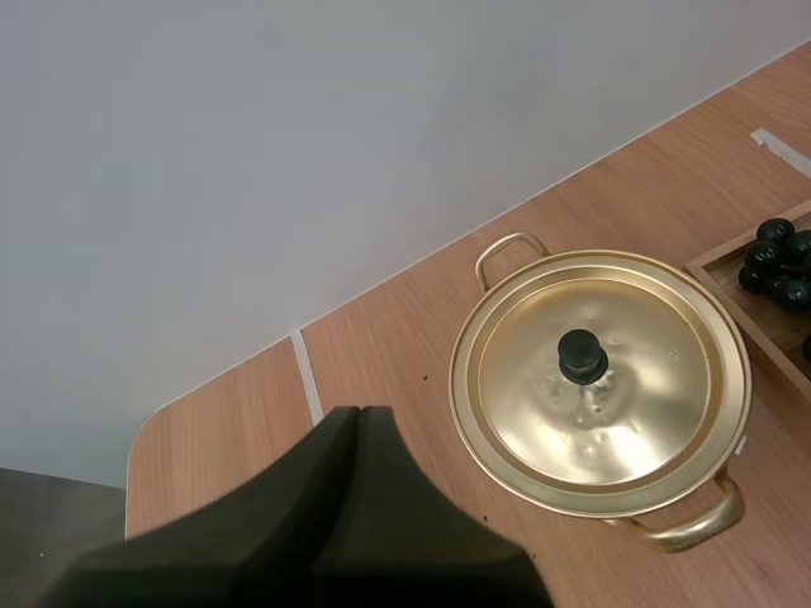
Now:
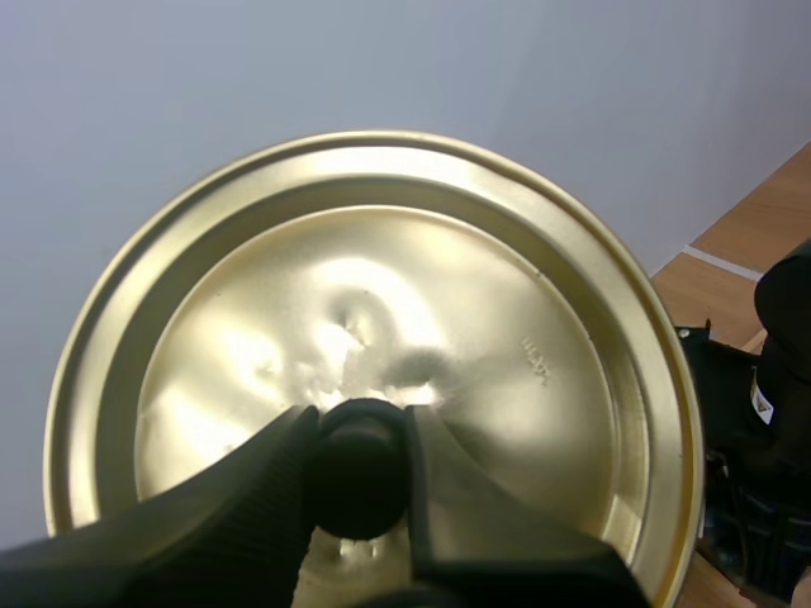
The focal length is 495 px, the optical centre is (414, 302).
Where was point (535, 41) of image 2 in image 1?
out of view
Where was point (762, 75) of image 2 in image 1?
out of view
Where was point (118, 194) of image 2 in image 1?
out of view
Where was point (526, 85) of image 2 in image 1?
out of view
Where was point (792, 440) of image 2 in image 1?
out of view
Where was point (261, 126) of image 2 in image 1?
out of view
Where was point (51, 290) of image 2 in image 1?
out of view
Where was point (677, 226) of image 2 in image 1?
out of view
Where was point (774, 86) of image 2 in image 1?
out of view
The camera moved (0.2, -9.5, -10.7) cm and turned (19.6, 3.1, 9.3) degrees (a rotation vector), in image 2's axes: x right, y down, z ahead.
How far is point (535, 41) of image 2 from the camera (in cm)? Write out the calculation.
In image 1: out of view, so can't triangulate
Estimated depth ≈ 40.0 cm
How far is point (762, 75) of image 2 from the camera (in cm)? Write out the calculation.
In image 1: out of view, so can't triangulate
Estimated depth ≈ 55.2 cm
